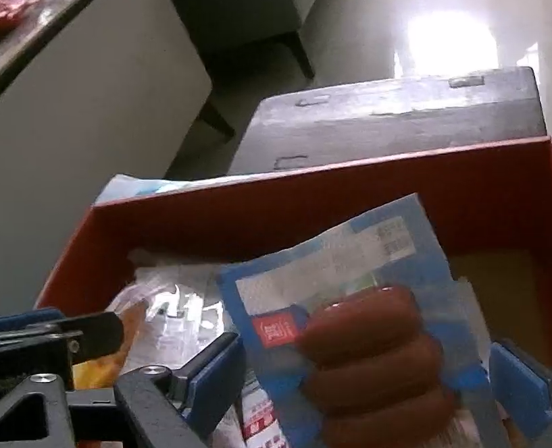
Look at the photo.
**I need to know which is nearer the camera, the surface at x=509, y=49 or the surface at x=171, y=248.**
surface at x=171, y=248

**I'd like to know the distance between the surface at x=507, y=250 and the blue sausage pack at x=365, y=361. [centimetres]
It may not be in the frame, in which case answer 'N/A'.**
16.4

